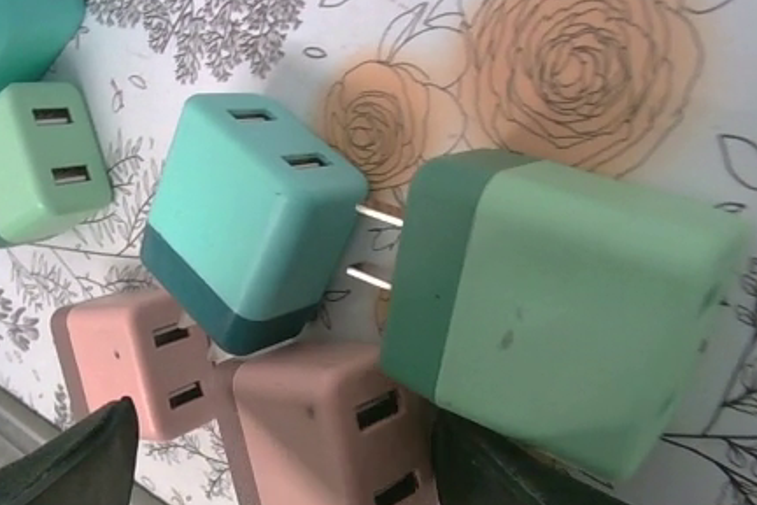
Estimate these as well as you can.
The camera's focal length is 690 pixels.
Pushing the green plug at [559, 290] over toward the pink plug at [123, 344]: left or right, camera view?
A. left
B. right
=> A. left
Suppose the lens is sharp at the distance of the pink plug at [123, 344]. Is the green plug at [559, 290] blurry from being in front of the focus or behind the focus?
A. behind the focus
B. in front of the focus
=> B. in front of the focus
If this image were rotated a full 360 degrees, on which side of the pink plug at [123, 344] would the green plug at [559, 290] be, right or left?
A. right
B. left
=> A. right
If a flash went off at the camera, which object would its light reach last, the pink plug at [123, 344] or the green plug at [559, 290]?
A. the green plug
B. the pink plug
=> B. the pink plug
